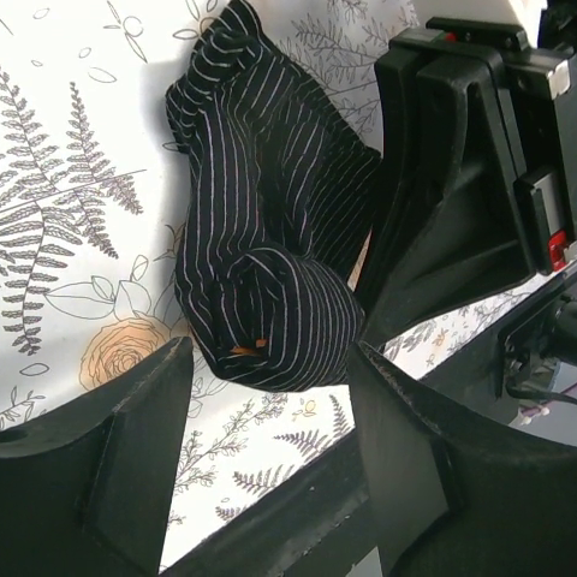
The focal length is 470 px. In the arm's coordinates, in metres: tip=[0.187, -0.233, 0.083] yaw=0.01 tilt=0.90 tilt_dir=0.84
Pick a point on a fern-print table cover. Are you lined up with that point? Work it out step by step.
Fern-print table cover: at (43, 179)
Spot straight below the gripper: (194, 316)
Offset right in the picture ≈ -0.044 m
Offset up in the picture ≈ 0.052 m
Picture right, in the arm's axes = (cos(yaw), sin(yaw)) = (cos(0.01), sin(0.01)) = (1.000, 0.010)
Picture up, in the arm's axes = (-sin(yaw), cos(yaw)) = (-0.010, 1.000)
Move = offset right × picture right + offset up × picture up = -0.044 × (1.000, 0.010) + 0.052 × (-0.010, 1.000) = (-0.045, 0.052) m
New position = tip + move = (0.187, -0.233) + (-0.045, 0.052) = (0.142, -0.181) m
Distance to move = √((-0.045)² + 0.052²) = 0.069 m
Lined up (within 0.02 m)? 0.069 ≥ 0.02, so no
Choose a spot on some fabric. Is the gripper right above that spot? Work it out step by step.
Fabric: at (280, 210)
Spot straight below the gripper: (194, 316)
Offset right in the picture ≈ 0.046 m
Offset up in the picture ≈ 0.038 m
Picture right, in the arm's axes = (cos(yaw), sin(yaw)) = (cos(0.01), sin(0.01)) = (1.000, 0.010)
Picture up, in the arm's axes = (-sin(yaw), cos(yaw)) = (-0.010, 1.000)
Move = offset right × picture right + offset up × picture up = 0.046 × (1.000, 0.010) + 0.038 × (-0.010, 1.000) = (0.046, 0.038) m
New position = tip + move = (0.187, -0.233) + (0.046, 0.038) = (0.233, -0.195) m
Distance to move = √(0.046² + 0.038²) = 0.060 m
Lined up (within 0.02 m)? 0.060 ≥ 0.02, so no
